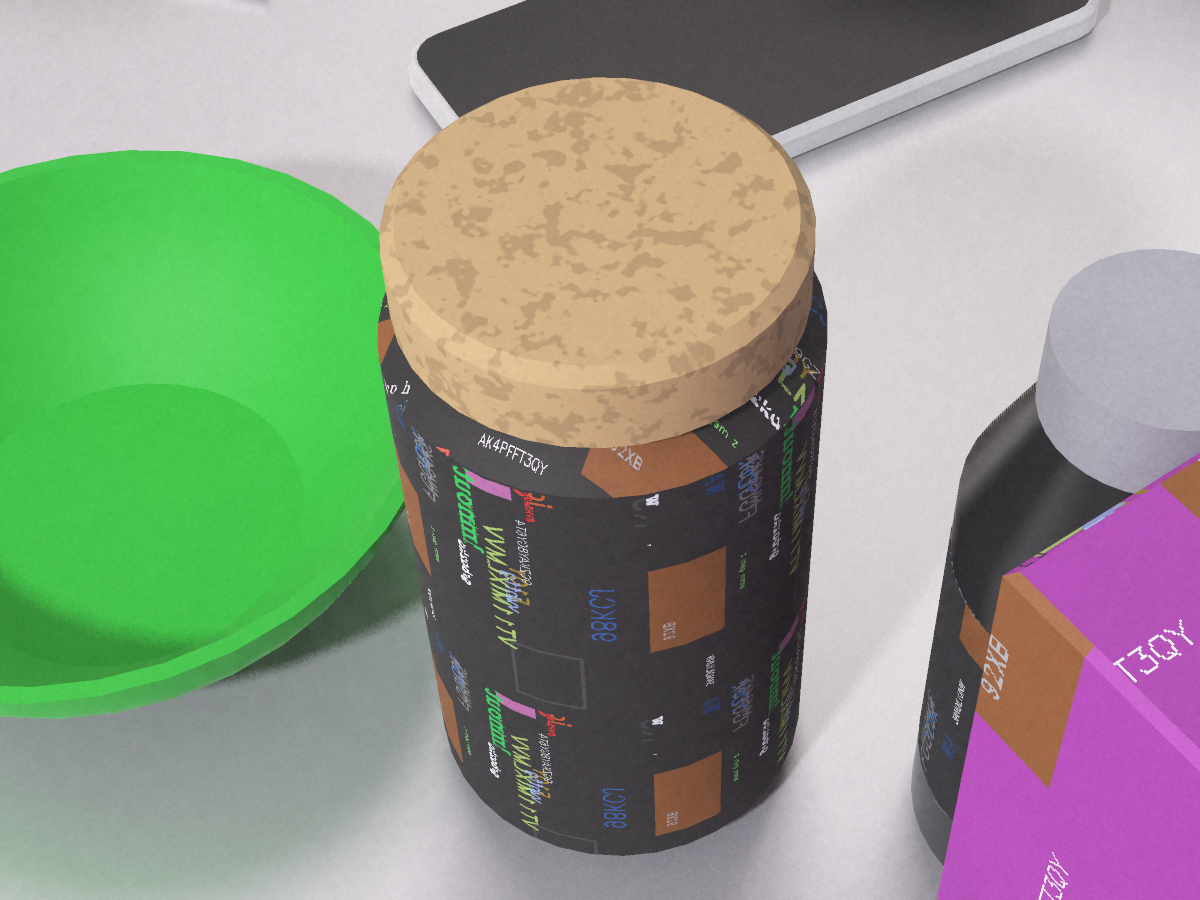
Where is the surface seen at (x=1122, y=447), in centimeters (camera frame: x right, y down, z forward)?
(6.3, 0.0, 24.8)

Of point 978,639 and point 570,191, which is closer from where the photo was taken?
point 570,191

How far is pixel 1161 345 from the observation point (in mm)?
251

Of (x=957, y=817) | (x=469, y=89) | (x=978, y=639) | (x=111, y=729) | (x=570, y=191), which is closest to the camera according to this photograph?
(x=957, y=817)

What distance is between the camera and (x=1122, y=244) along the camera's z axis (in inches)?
16.44

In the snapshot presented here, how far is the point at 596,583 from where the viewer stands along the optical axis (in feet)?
0.885

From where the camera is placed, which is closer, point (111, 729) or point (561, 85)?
point (561, 85)

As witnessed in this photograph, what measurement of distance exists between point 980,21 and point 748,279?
22.2 centimetres

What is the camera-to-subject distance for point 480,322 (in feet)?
0.812

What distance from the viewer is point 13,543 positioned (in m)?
0.374

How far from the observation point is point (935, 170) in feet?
1.421

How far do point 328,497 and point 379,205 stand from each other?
84mm

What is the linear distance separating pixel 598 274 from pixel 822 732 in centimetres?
12.4

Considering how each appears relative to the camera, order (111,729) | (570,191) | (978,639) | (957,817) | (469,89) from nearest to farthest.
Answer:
(957,817)
(570,191)
(978,639)
(111,729)
(469,89)

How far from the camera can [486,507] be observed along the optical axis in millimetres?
263

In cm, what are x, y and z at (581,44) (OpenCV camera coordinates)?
(-0.4, -8.9, 45.0)

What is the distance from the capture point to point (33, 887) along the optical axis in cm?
33.5

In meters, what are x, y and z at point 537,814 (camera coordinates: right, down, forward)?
(-0.010, 0.058, 0.324)

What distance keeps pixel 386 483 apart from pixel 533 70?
0.416 feet

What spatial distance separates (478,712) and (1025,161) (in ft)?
0.631

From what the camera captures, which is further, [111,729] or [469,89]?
[469,89]

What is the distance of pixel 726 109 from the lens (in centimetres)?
27.0
